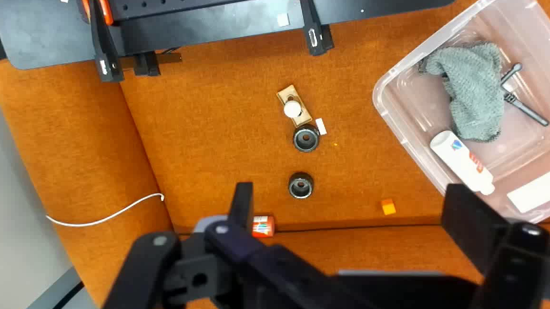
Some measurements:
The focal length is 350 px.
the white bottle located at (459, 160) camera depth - 70.6 centimeters
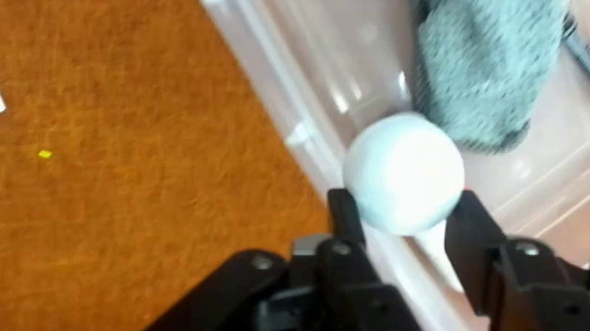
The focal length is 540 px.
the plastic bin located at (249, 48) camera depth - 21.0 centimeters
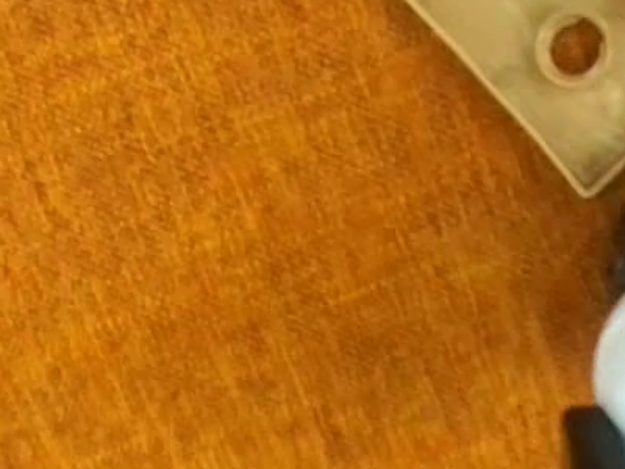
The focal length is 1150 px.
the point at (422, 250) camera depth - 26.8 centimeters
